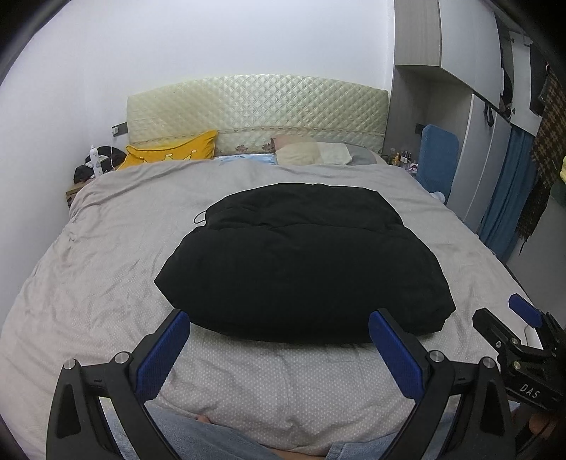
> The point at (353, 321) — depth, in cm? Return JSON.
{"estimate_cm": 27.6}
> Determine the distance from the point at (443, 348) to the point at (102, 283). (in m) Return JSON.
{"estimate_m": 0.770}
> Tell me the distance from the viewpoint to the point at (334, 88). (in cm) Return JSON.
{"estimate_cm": 104.6}
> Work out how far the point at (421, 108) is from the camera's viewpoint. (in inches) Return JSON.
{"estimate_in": 44.2}
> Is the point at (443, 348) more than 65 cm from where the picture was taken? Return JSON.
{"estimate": false}
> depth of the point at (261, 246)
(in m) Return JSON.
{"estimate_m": 0.295}
